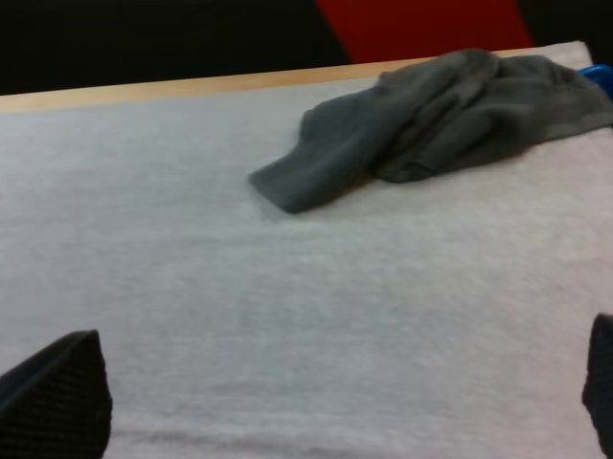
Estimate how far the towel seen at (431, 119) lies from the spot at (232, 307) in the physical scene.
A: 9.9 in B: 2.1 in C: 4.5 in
A: 9.9 in
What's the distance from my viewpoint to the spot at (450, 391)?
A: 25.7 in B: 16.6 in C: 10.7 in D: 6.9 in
B: 16.6 in
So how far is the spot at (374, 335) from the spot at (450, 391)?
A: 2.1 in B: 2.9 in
B: 2.9 in
